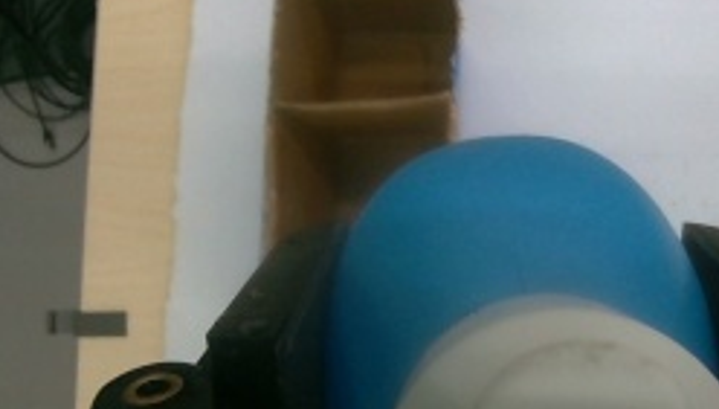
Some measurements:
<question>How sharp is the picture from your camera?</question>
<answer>Somewhat blurry and grainy.</answer>
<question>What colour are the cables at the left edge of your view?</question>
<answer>The cables are black.</answer>
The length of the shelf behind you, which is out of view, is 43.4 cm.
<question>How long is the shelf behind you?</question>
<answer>The shelf behind me is 43.4 cm long.</answer>
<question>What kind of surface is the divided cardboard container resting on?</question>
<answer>It is resting on a white, paper-like sheet that lies over a light wooden surface.</answer>
<question>If you stretched a string from the box near [366, 62] straight to pixel [134, 285], how long would it be?</question>
<answer>26.6cm</answer>
